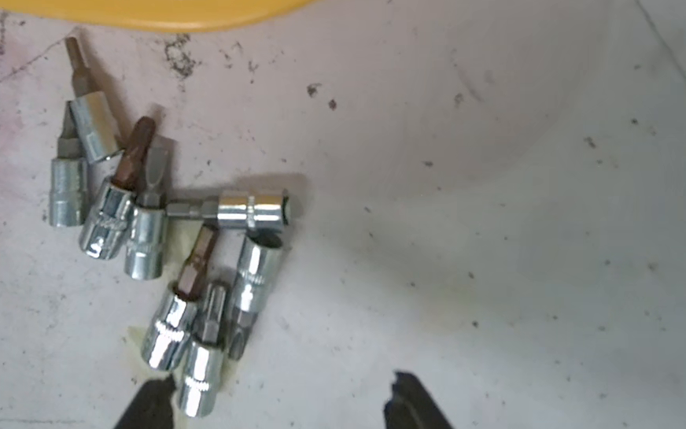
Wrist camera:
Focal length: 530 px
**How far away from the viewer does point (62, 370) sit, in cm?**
16.4

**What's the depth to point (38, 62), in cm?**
14.3

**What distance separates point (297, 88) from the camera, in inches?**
5.5

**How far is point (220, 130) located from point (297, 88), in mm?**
24

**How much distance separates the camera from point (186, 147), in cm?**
14.5

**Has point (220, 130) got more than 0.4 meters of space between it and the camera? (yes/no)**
no

